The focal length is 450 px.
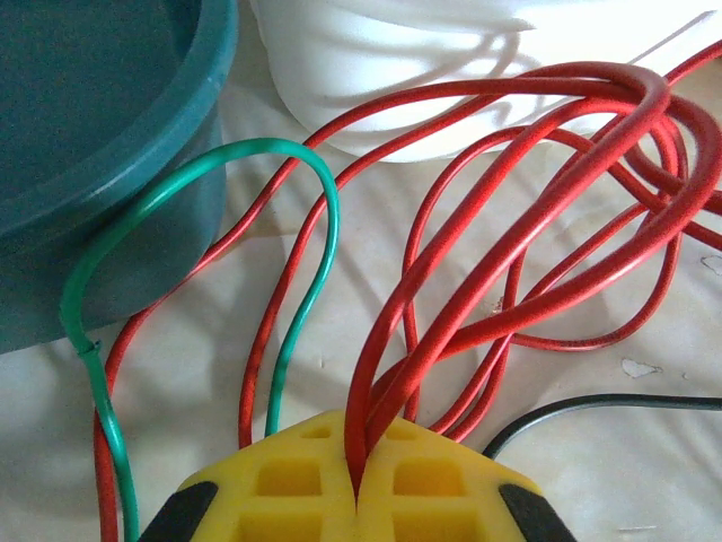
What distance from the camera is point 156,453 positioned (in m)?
0.11

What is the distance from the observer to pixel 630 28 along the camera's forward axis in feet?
0.31

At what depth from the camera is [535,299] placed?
60 millimetres

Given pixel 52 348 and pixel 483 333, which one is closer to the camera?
pixel 483 333

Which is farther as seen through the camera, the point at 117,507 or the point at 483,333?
the point at 117,507

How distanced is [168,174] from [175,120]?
0.01 m

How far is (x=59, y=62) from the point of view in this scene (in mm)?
144

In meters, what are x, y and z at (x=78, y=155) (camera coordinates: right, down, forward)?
(-0.082, -0.036, 0.131)

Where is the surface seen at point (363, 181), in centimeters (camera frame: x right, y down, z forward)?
(0.3, -3.0, 14.3)

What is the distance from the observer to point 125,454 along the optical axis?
0.10m

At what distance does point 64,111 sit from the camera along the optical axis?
137mm

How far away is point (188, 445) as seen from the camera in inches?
4.22

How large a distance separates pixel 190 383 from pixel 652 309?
0.14 metres

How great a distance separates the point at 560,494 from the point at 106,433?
111 mm

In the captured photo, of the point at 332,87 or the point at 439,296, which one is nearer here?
the point at 332,87

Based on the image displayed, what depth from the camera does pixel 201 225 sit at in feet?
0.34

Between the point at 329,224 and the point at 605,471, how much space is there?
0.319ft

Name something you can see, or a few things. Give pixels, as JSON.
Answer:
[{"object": "green cable", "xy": [258, 145]}, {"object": "red cable", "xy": [359, 412]}]
